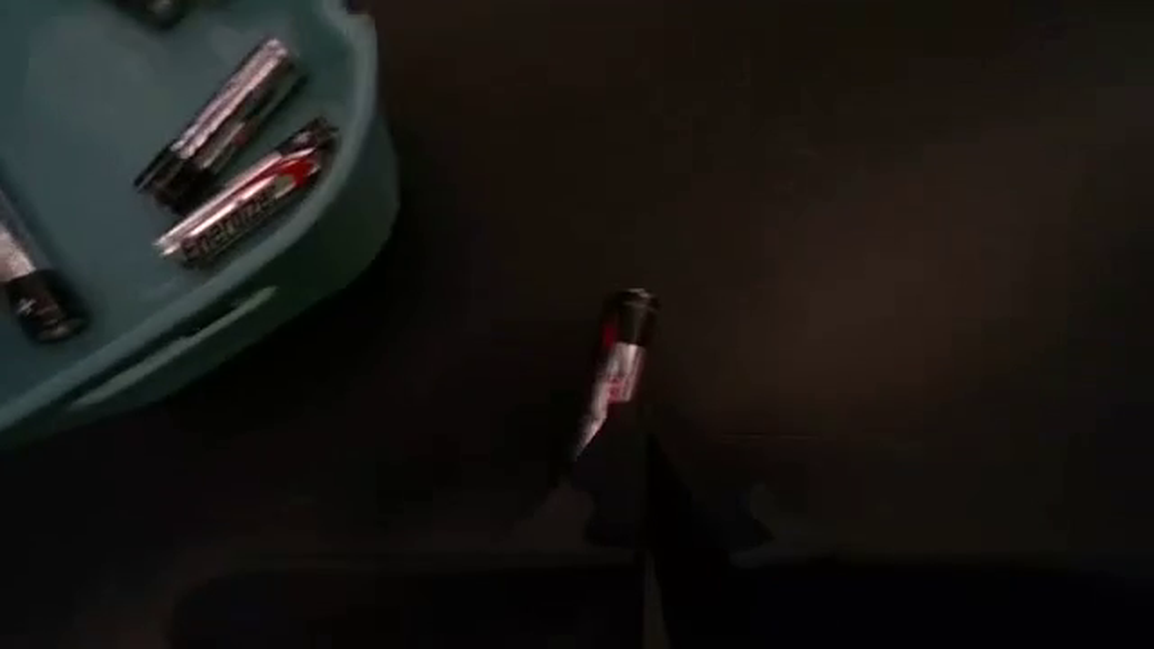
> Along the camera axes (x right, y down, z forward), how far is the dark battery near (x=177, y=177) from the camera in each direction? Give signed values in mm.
(-87, -33, 125)
